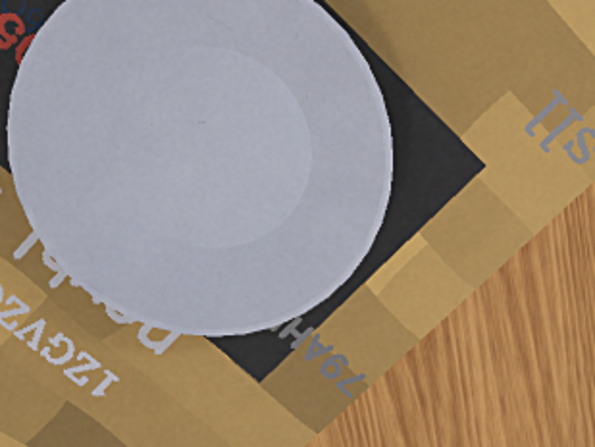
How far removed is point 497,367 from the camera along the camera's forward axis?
0.385 m

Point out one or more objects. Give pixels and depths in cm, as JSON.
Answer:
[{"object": "plate", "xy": [199, 145], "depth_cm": 36.2}]

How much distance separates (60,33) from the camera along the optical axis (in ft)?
1.108

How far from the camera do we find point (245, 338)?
389 millimetres

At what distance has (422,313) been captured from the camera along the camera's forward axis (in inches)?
14.92

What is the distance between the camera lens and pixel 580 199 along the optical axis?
1.184 ft
